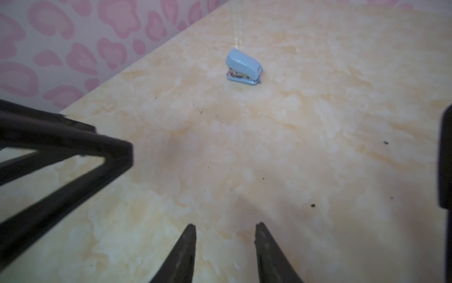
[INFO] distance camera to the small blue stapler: 24.4 centimeters
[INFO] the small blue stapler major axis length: 5.8 centimeters
